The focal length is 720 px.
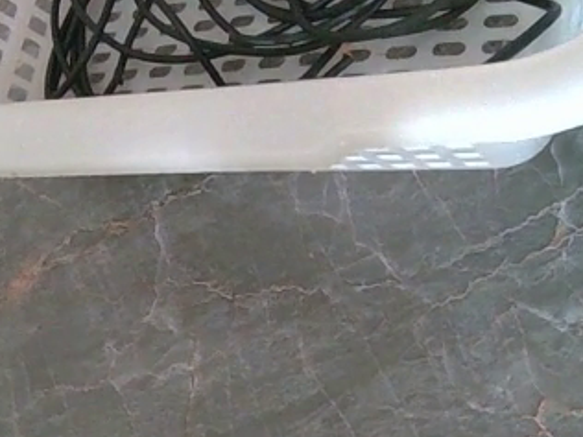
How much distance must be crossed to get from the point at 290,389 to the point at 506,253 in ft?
0.251

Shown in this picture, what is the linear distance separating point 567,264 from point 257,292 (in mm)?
96

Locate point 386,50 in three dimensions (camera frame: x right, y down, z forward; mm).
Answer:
(32, -56, 238)

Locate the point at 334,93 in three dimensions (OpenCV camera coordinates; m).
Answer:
(0.007, -0.021, 0.122)

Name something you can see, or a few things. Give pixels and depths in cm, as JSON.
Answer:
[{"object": "white basket", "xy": [168, 144], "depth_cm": 13.6}]

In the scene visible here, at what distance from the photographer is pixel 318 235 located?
0.769ft

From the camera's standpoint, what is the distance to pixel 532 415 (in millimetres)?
192

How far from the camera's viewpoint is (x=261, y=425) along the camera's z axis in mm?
220

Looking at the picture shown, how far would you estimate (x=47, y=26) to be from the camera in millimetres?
291

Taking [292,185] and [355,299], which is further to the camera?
[292,185]

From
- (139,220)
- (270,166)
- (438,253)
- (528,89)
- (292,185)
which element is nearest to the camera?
(528,89)

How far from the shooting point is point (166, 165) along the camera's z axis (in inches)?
5.47

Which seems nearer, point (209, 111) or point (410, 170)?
point (209, 111)

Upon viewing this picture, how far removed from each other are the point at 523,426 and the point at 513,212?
0.061m

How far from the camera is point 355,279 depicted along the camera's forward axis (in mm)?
224

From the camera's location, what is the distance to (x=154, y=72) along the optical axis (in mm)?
276

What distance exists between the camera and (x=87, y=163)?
0.145 metres
